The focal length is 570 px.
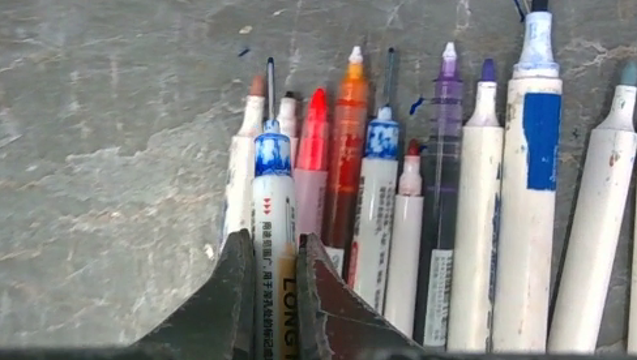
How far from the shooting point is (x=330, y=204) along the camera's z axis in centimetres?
18.1

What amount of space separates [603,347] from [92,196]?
0.570 feet

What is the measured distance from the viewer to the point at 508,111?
169mm

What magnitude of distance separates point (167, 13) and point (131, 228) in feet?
0.246

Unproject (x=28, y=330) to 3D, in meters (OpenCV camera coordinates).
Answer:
(-0.106, 0.055, 0.199)

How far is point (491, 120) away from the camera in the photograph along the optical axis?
0.561ft

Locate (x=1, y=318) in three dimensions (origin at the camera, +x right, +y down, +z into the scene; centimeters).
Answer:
(-11.7, 5.1, 20.0)

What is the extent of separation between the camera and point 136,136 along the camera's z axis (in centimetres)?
19.1

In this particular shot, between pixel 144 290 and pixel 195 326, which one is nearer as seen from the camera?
pixel 195 326

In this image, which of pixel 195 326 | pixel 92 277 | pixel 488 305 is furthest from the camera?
pixel 92 277

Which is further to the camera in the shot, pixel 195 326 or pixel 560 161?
pixel 560 161

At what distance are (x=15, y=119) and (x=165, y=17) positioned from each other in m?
0.066

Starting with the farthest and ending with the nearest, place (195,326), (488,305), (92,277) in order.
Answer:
1. (92,277)
2. (488,305)
3. (195,326)

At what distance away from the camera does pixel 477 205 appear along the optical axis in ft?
0.559

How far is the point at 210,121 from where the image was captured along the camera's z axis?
18.8cm

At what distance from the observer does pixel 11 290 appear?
0.199 metres

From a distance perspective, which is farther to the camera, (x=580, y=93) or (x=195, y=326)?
(x=580, y=93)

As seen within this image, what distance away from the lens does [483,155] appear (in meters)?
0.170

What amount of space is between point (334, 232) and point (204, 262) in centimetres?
4.7

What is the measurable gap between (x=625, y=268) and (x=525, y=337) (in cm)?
3.8

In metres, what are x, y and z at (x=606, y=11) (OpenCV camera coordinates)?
(0.086, -0.051, 0.173)

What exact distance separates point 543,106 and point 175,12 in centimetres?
12.0

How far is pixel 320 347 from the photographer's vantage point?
76 millimetres
